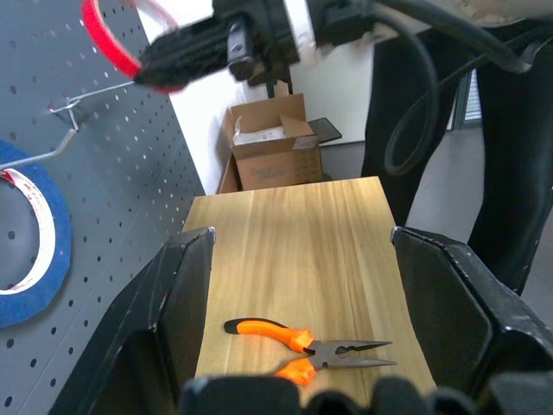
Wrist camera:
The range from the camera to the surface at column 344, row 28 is 18.7 cm.
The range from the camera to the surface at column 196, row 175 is 58.2 cm.
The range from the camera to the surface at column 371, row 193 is 48.4 cm.
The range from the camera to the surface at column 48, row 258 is 23.3 cm.
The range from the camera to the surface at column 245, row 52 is 17.6 cm.
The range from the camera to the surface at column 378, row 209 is 45.3 cm.
